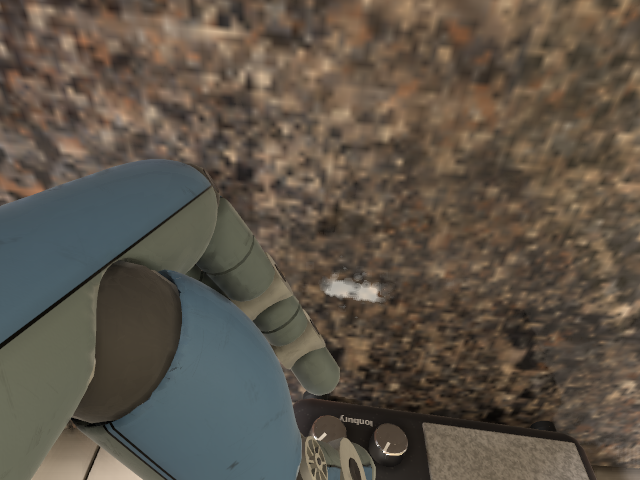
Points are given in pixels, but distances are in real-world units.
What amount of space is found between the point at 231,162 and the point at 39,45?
114mm

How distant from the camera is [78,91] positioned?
0.26m

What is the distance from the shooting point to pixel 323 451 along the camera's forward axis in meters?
0.18

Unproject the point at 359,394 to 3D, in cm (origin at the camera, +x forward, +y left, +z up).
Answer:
(42.0, -3.4, -13.5)

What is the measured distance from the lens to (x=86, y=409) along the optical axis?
0.348ft

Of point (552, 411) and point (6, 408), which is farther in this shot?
point (552, 411)

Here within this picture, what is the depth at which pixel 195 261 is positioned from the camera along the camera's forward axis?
0.566 ft

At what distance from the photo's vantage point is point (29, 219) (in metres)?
0.10

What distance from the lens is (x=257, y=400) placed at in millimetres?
126

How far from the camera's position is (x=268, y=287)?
0.24 meters

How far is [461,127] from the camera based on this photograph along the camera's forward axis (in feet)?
0.88

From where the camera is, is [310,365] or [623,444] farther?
[623,444]

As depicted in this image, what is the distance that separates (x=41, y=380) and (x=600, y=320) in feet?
1.23

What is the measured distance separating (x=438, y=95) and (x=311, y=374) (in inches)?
6.56

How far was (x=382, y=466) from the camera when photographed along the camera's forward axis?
1.175 feet

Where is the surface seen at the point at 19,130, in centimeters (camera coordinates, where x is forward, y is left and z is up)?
(28.0, 17.4, 6.4)

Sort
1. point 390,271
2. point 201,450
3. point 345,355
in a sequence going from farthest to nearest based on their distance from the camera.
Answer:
point 345,355 > point 390,271 > point 201,450

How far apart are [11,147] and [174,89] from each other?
0.11 metres

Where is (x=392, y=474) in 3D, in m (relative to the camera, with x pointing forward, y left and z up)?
(0.355, -0.053, -0.172)

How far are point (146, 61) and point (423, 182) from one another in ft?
0.55

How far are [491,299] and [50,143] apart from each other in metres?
0.31

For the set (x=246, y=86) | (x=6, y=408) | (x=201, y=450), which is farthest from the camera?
(x=246, y=86)

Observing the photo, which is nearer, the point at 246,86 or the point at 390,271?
the point at 246,86
